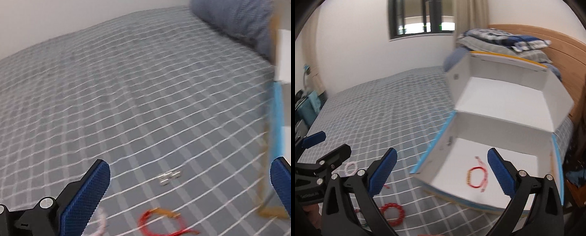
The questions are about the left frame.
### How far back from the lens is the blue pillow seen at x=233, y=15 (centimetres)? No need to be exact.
Approximately 68 centimetres.

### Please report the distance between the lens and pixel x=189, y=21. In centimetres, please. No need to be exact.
That's 94 centimetres.

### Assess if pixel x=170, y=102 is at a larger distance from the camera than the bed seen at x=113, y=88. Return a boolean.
false

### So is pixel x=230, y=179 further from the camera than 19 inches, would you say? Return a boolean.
false

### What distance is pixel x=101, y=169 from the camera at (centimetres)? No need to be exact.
Somewhere near 11 centimetres.

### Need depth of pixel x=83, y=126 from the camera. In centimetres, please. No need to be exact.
51 centimetres.

